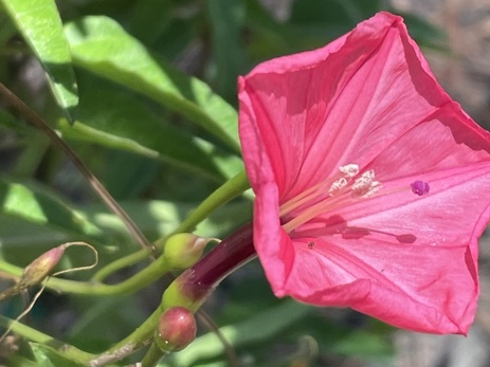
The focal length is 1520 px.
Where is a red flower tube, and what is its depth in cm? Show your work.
Position in the image: (368, 180)
Endpoints: (310, 53), (440, 332)
Size in pixels = √((440 - 310)² + (332 - 53)²) = 308 px
True size ≈ 5.1 cm
Depth = focal length × true size / size in pixels = 1520 × 5.1 / 308 = 25.2 cm
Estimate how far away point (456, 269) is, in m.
0.239
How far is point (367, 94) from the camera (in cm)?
25.6
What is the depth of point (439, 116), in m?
0.256
